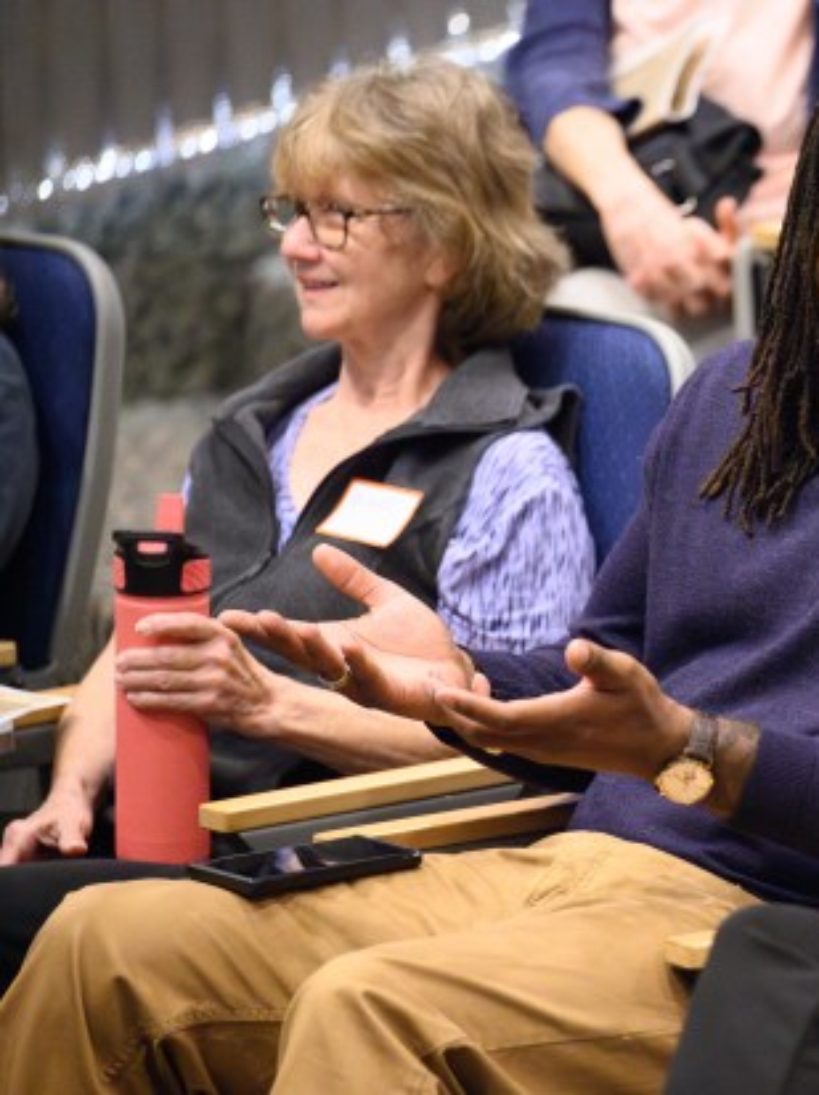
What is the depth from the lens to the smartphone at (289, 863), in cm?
488.3
